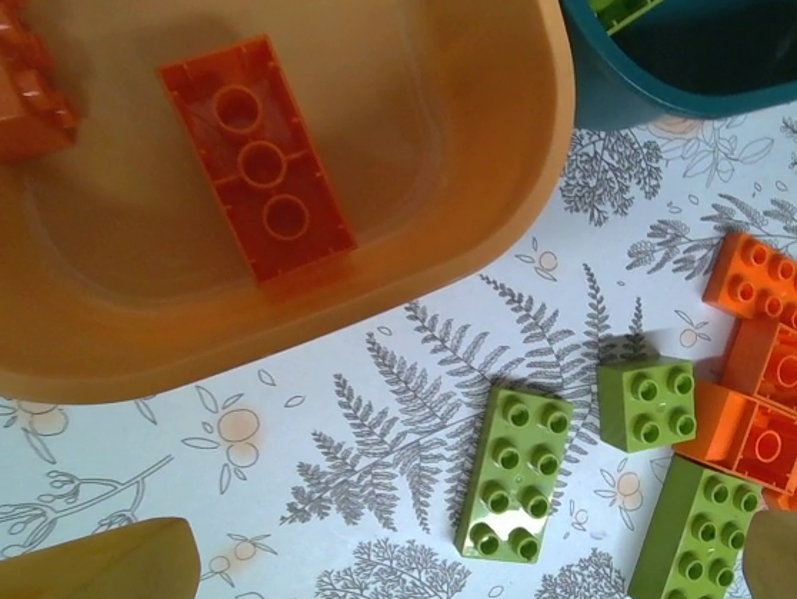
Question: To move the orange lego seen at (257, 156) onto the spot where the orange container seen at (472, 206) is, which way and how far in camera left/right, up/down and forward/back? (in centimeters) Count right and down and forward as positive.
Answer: [6.1, 1.2, 0.9]

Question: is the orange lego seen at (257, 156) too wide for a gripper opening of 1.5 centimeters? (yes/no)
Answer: yes

